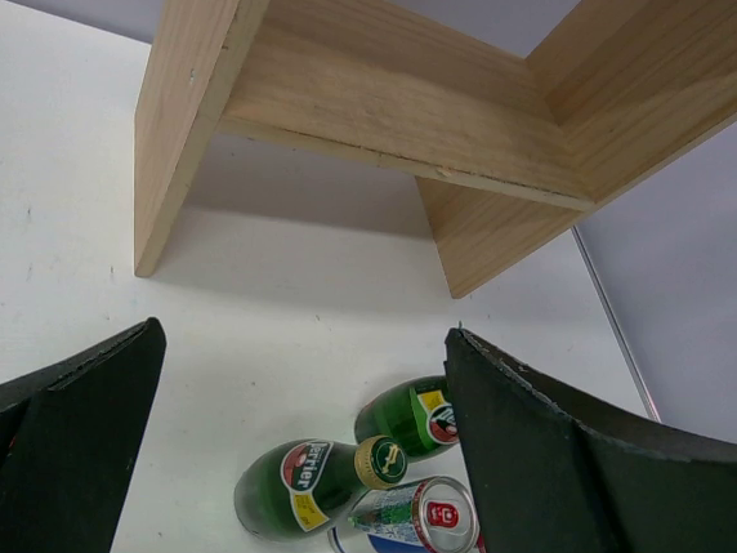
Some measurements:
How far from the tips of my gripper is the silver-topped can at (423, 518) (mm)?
246mm in a straight line.

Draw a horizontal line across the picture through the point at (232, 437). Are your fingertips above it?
Yes.

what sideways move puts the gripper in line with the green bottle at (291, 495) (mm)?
Just about 14mm left.

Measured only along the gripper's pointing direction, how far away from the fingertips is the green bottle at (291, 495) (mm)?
Approx. 16mm.

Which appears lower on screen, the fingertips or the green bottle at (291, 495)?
The green bottle at (291, 495) is lower in the picture.

